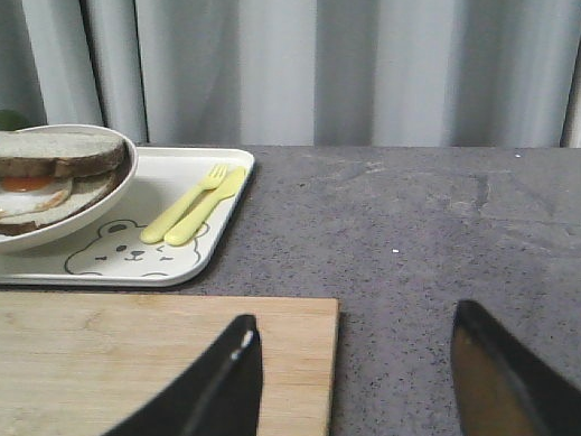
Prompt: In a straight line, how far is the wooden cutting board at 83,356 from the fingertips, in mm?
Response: 307mm

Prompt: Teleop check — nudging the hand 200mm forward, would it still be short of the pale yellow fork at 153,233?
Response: Yes

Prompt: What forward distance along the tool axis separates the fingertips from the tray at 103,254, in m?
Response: 0.34m

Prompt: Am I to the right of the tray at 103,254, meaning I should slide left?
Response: Yes

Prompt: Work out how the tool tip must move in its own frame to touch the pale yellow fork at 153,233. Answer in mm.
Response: Left: 186mm, down: 138mm, forward: 366mm

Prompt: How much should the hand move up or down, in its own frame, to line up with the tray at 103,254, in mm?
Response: Down: 147mm

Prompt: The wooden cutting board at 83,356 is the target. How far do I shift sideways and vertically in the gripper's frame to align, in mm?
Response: Left: 177mm, down: 151mm

